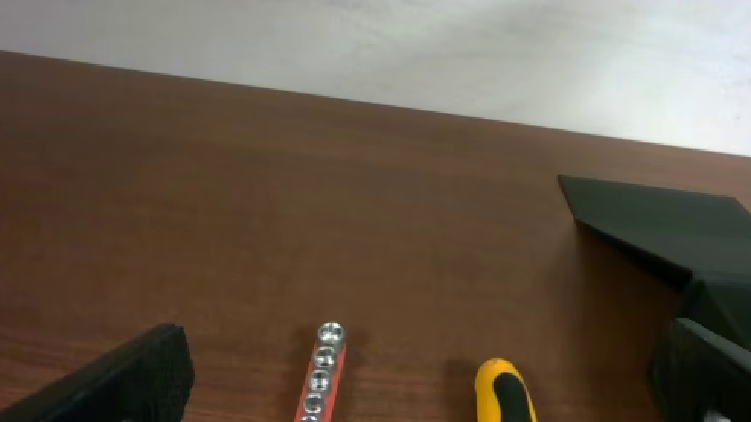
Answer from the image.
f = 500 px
Input: In order to align with the yellow-handled screwdriver, should the arm translate left or right? Use a full sentence.
Output: To reach the yellow-handled screwdriver, the hand has to go right.
Input: how far is the yellow-handled screwdriver in front of gripper along the direction its pointing
[centimeters] Use a full sentence.
Output: The along-axis distance from the fingertips to the yellow-handled screwdriver works out to 9.6 centimeters.
